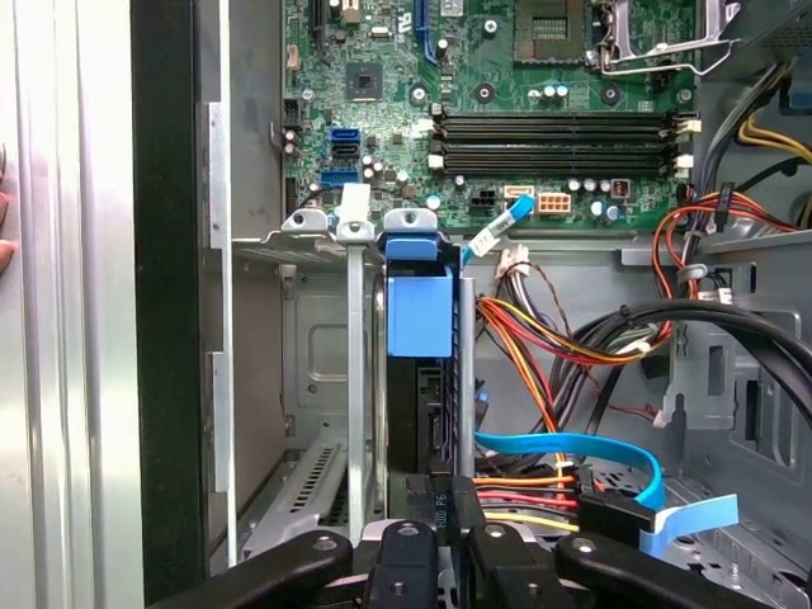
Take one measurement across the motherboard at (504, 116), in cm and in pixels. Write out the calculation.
Actual span: about 23.6 cm
Opposite edges: (283, 116), (694, 116)
Apparent span = 694 - 283 = 411 px
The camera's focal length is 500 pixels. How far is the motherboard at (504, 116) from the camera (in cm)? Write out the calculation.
Distance = focal length * actual span / apparent span = 500 * 23.6 / 411 = 28.7 cm
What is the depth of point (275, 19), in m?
0.29
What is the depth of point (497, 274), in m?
0.30
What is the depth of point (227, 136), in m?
0.15
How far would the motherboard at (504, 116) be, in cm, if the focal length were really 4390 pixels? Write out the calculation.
Distance = focal length * actual span / apparent span = 4390 * 23.6 / 411 = 252.1 cm
